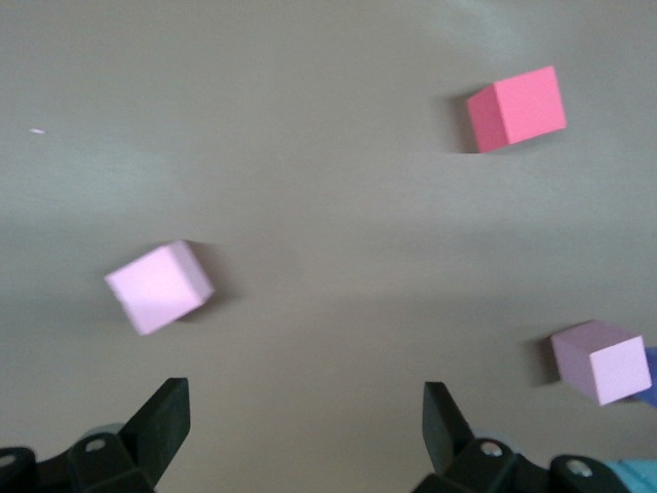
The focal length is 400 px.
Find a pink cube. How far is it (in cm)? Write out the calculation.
Position in the image: (518, 108)
Opposite edges: (507, 79), (525, 139)
Span in the image = √((525 − 507)² + (139 − 79)²) = 63 px
Actual span ≈ 5.8 cm
Depth = focal length × actual span / span in the image = 400 × 5.8 / 63 = 36.8 cm
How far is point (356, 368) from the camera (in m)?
0.447
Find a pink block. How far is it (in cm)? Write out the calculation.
Position in the image: (601, 356)
Opposite edges: (591, 320), (612, 401)
Span in the image = √((612 − 591)² + (401 − 320)²) = 84 px
Actual span ≈ 9.0 cm
Depth = focal length × actual span / span in the image = 400 × 9.0 / 84 = 42.9 cm
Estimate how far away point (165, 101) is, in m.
0.396
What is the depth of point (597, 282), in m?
0.467
